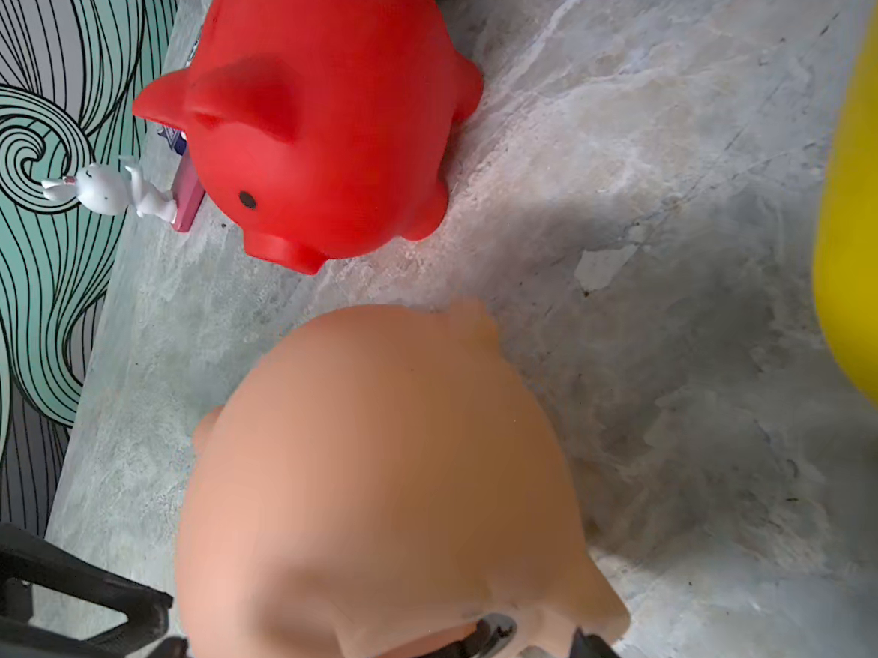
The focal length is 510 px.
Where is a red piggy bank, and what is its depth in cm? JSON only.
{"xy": [326, 89], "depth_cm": 16.6}
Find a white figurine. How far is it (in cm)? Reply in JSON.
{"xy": [106, 192], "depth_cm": 38.3}
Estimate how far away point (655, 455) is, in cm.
14.7
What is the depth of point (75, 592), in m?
0.20
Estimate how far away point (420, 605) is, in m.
0.09
